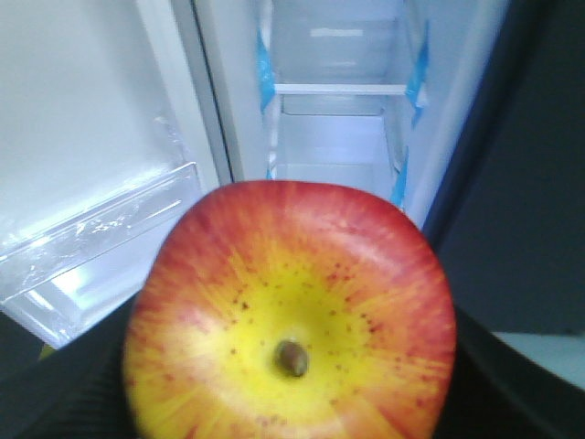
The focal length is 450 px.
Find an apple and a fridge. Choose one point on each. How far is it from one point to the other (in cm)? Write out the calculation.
Apple: at (293, 315), depth ≈ 8.6 cm
Fridge: at (141, 105), depth ≈ 53.7 cm
Difference across the image ≈ 22.6 cm
Depth difference = 53.7 − 8.6 = 45.1 cm
Distance = √(difference across the image² + depth difference²) = √(22.6² + 45.1²) = 50.4 cm
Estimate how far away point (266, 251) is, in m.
0.087
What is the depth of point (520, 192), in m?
0.715
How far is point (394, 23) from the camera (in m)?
1.062
